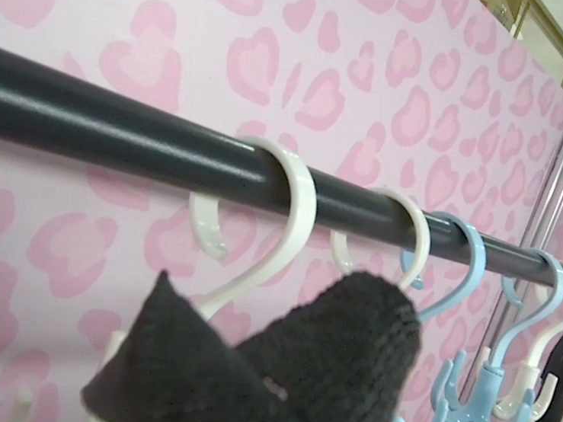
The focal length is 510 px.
Operator: the depth at point (242, 6)?
Robot: 0.415 m
Operator: depth from camera for point (167, 79)
Robot: 0.402 m
Operator: Could you estimate how far point (562, 92) is from the camera?
Robot: 0.787 m
Operator: Find the distance between point (356, 226) and the camera.
Robot: 0.201 m
Operator: Would you say point (435, 144) sits under 0.29 m away from the camera? (yes/no)
Robot: no
Operator: please estimate depth for point (138, 56)
Robot: 0.381 m
Operator: What is the depth value of point (215, 164)?
Robot: 0.150 m
Operator: what's the real distance point (138, 56) to point (215, 164)
Robot: 0.264 m
